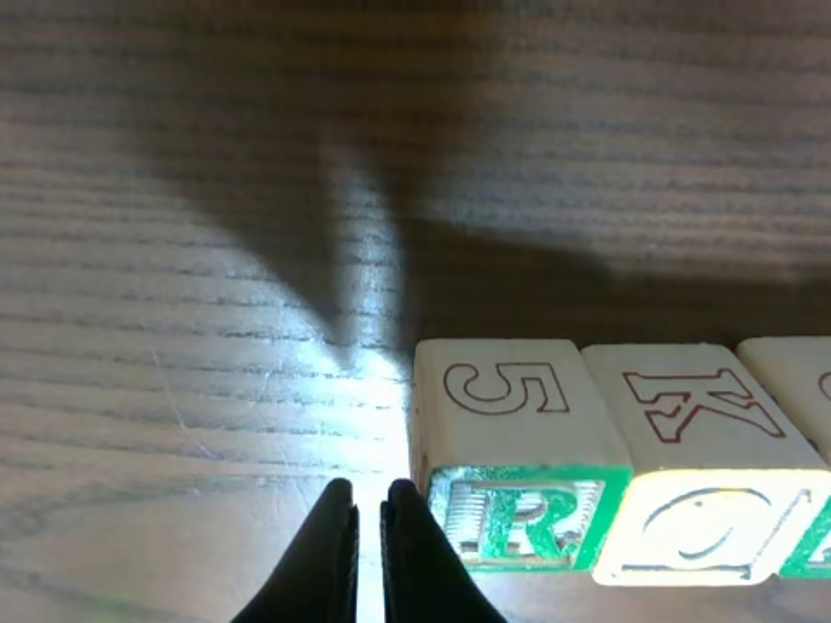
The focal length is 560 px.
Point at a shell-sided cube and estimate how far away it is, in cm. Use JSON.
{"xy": [731, 483], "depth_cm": 8.0}
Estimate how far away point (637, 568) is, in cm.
9.2
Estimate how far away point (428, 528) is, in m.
0.076
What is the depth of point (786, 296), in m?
0.098
